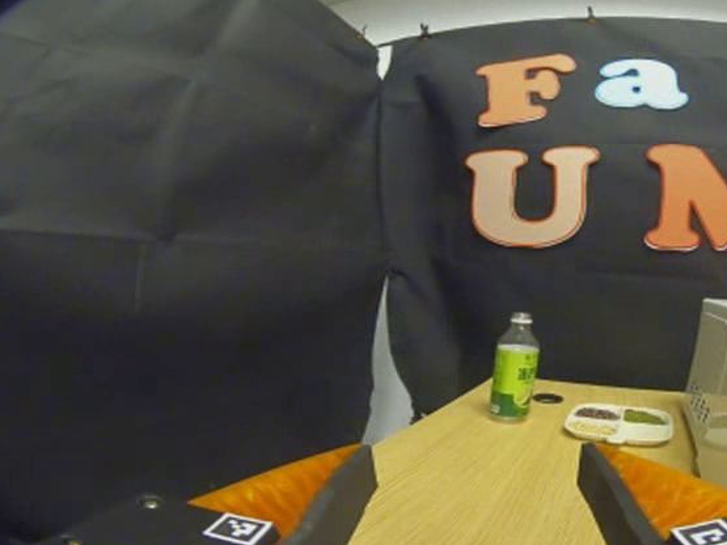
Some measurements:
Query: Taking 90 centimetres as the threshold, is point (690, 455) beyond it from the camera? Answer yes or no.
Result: no
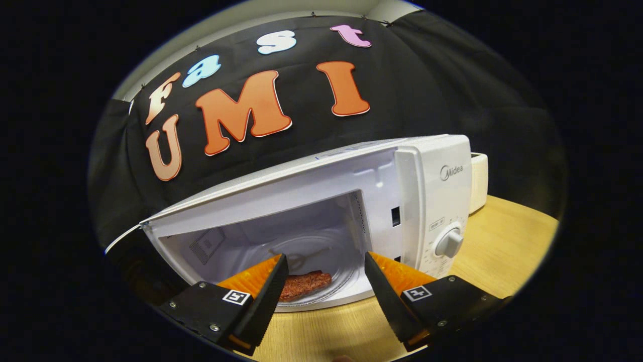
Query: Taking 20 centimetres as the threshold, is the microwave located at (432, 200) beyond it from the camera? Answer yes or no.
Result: no
